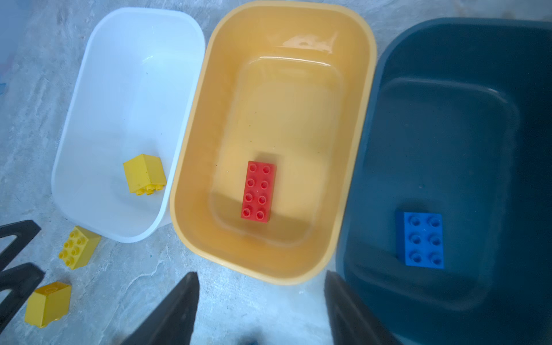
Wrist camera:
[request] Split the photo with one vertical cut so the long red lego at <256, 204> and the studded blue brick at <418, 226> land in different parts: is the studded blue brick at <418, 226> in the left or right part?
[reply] right
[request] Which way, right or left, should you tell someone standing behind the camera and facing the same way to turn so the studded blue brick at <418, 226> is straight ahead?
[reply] right
